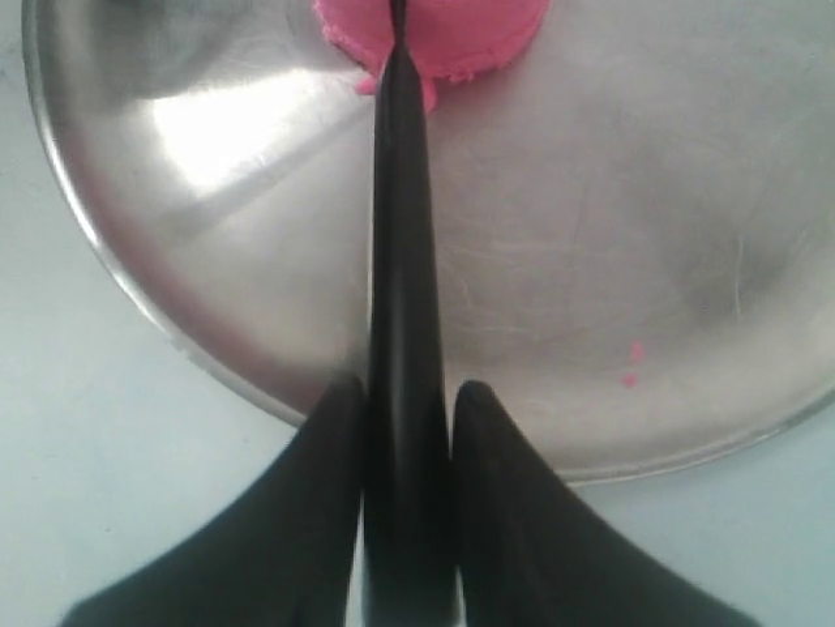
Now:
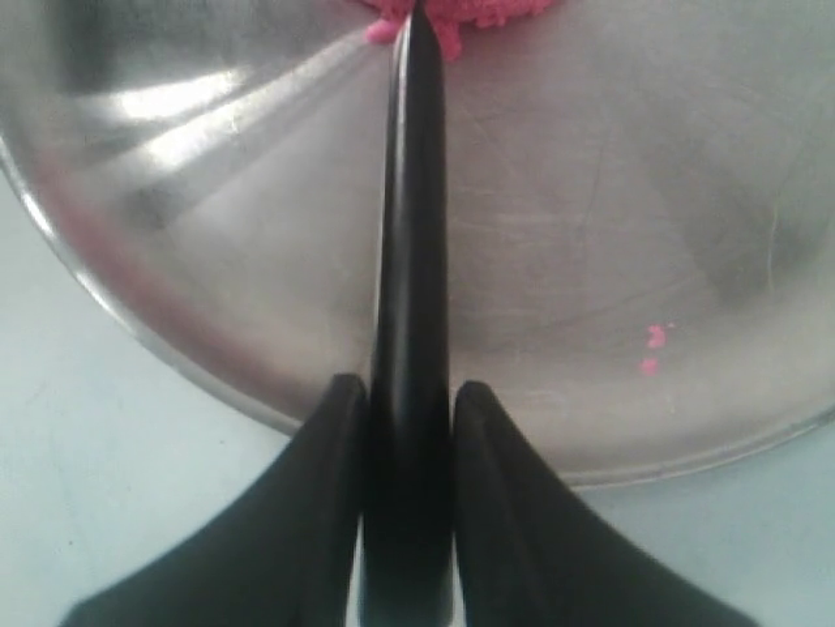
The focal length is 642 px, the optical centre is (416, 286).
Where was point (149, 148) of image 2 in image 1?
[191, 181]
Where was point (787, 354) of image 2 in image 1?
[752, 369]
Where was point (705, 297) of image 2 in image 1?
[679, 317]
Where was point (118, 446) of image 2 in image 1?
[152, 443]
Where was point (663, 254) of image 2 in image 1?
[642, 279]
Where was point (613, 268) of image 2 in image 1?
[598, 291]
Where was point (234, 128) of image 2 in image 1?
[265, 165]
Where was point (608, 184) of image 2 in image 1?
[593, 217]
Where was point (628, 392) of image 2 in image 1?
[610, 401]
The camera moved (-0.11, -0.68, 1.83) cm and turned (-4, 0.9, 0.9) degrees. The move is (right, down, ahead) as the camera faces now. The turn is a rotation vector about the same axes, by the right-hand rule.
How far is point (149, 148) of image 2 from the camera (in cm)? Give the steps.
In image 1: (191, 181)
Lens distortion: small
Without the rotation = (191, 181) rotated by (4, -0.9, -0.9) degrees = (174, 137)
Shift in x = 174 - 149 = 25 px
Pixels from centre = 174 - 416 = -242 px
Depth = (focal length * move right - pixels from centre * move ahead) / shift = (642 * (-0.11) - (-242) * 1.83) / 25 = (-70.62 - (-442.86)) / 25 = 372.24 / 25 = 14.9 cm
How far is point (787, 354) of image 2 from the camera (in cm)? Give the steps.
In image 1: (752, 369)
Lens distortion: small
Without the rotation = (752, 369) rotated by (4, -0.9, -0.9) degrees = (738, 318)
Shift in x = 738 - 787 = -49 px
Pixels from centre = 738 - 416 = 322 px
Depth = (focal length * move right - pixels from centre * move ahead) / shift = (642 * (-0.11) - 322 * 1.83) / (-49) = (-70.62 - 589.26) / (-49) = -659.88 / (-49) = 13.5 cm
